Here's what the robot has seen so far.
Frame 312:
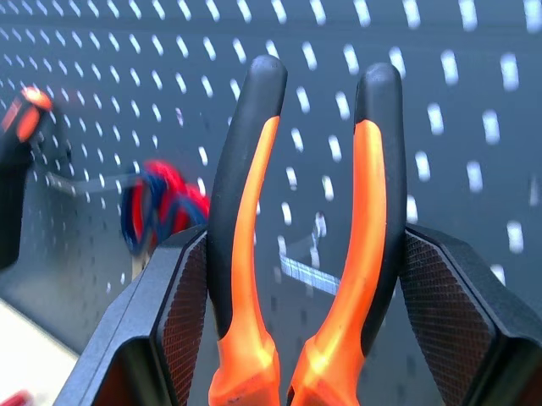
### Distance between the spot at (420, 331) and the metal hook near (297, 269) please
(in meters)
0.102 metres.

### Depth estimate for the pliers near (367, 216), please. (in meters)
0.081 metres.

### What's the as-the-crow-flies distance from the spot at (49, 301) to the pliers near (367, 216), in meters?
0.397 metres.

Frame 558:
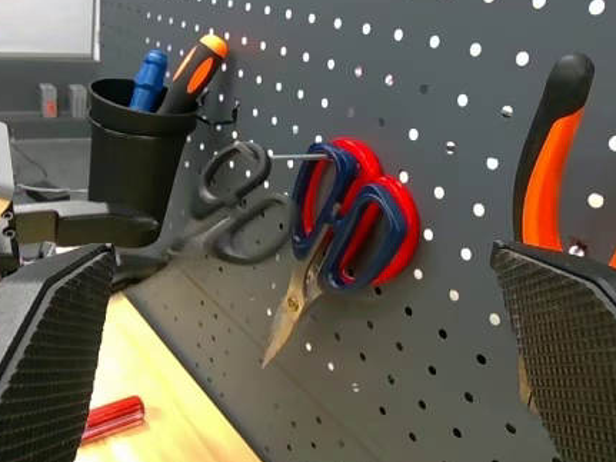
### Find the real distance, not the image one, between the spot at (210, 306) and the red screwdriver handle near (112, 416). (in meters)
0.125 metres.

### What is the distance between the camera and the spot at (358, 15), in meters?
0.304 metres.

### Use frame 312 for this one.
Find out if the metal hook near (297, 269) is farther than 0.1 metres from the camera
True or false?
True.

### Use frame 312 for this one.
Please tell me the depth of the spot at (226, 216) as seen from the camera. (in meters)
0.084 metres.

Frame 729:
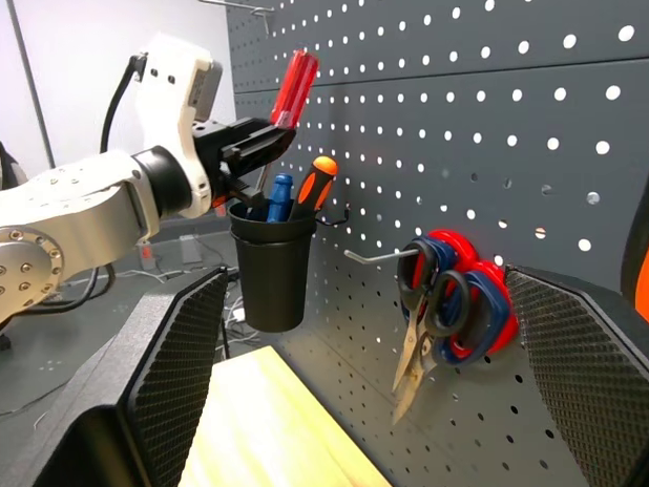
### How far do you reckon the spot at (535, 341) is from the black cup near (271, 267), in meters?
0.297 metres.

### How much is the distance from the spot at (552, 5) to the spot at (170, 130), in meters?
0.227 metres.

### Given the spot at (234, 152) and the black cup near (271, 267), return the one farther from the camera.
The black cup near (271, 267).

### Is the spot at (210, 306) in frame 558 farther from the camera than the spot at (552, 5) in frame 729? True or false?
True.

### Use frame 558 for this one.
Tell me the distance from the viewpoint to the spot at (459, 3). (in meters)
0.256 metres.

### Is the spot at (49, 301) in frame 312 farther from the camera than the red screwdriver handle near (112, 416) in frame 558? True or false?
False.

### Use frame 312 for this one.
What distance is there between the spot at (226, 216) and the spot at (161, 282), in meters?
0.024 metres.

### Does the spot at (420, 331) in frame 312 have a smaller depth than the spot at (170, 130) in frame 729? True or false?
True.

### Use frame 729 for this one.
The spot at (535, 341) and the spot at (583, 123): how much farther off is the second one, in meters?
0.089 metres.

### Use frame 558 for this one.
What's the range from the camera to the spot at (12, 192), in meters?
0.209 metres.

